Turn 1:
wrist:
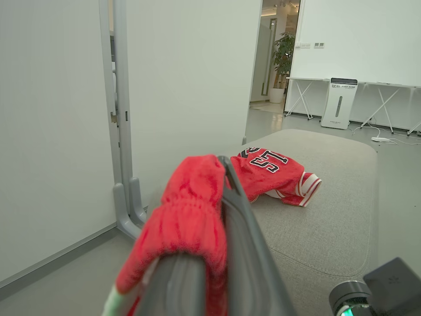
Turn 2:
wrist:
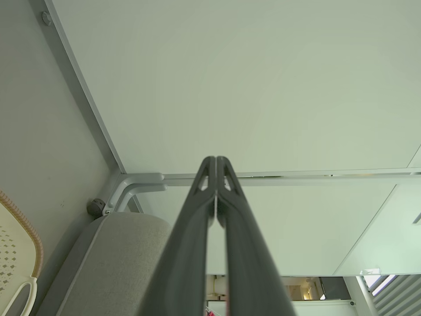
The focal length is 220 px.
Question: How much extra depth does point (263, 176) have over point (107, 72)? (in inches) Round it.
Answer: approximately 10 inches

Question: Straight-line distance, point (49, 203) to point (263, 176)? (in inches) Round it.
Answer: approximately 28 inches

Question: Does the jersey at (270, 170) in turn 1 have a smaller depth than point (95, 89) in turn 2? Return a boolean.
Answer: true

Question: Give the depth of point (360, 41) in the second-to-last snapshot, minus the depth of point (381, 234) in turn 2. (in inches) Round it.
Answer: 65 inches

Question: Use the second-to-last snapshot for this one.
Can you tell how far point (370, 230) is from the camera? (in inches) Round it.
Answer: approximately 18 inches

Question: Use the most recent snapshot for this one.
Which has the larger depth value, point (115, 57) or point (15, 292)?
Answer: point (115, 57)

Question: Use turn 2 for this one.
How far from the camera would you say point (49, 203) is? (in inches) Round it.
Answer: approximately 23 inches

